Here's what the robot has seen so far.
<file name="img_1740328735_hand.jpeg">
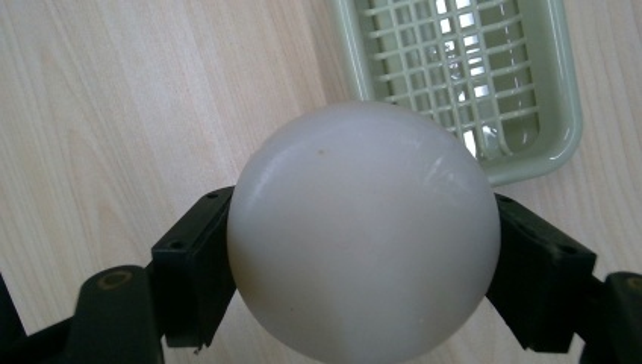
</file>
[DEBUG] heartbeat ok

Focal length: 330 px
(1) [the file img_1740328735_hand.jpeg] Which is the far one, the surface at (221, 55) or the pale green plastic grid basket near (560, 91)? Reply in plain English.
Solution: For the surface at (221, 55) versus the pale green plastic grid basket near (560, 91), the deeper object is the surface at (221, 55).
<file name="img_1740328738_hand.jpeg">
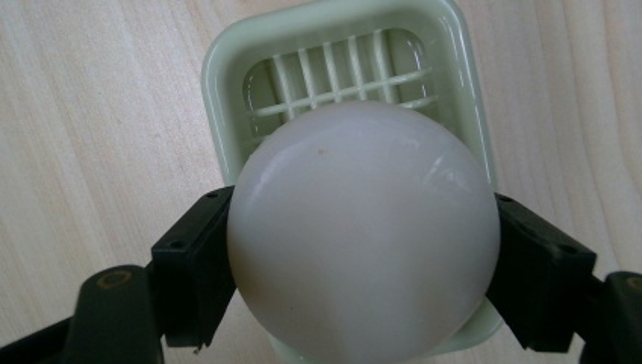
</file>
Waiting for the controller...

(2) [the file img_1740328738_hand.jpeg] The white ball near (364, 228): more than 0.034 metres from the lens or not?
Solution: yes
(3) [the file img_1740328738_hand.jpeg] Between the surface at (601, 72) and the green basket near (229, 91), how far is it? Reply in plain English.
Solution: Going straight from the green basket near (229, 91) to the surface at (601, 72) covers 0.147 metres.
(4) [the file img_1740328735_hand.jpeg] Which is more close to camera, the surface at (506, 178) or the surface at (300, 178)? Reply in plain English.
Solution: Of the surface at (300, 178) and the surface at (506, 178), the one nearer the lens is the surface at (300, 178).
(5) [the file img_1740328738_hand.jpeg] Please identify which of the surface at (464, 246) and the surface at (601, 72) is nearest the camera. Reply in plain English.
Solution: Out of the surface at (464, 246) and the surface at (601, 72), closest to the camera is the surface at (464, 246).
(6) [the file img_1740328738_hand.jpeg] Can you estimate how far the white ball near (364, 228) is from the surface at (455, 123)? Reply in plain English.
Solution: The distance from the surface at (455, 123) to the white ball near (364, 228) is 0.057 metres.
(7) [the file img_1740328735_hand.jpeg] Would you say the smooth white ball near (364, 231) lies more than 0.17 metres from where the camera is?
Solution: no
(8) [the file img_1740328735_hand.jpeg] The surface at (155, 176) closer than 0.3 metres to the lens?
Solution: yes
